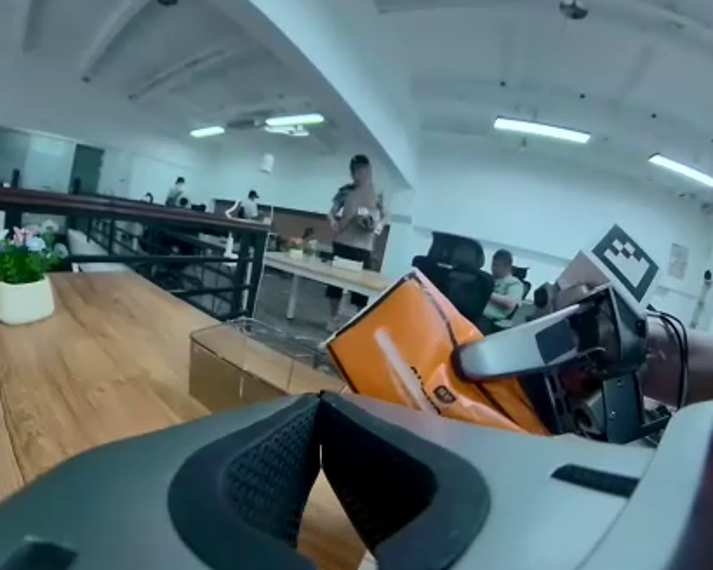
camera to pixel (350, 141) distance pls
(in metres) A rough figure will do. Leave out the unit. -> 4.8
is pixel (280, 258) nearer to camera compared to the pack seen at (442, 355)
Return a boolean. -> false
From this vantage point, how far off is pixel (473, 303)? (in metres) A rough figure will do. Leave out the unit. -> 1.4
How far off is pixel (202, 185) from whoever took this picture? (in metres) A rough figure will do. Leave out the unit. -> 5.5
